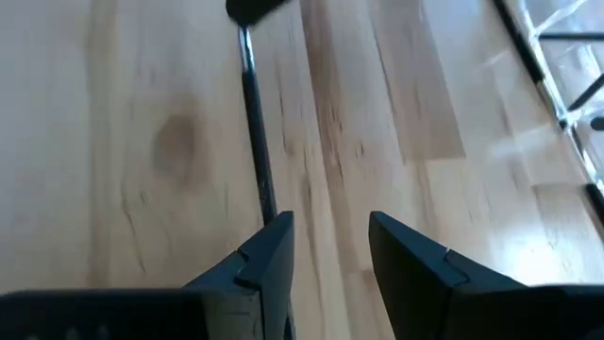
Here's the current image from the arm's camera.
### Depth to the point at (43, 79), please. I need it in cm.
11.8cm

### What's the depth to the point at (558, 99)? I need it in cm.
21.7cm

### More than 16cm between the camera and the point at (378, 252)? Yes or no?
no

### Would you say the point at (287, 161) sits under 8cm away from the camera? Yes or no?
no

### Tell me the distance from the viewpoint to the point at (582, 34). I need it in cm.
25.3cm

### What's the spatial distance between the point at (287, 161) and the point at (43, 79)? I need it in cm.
10.1cm

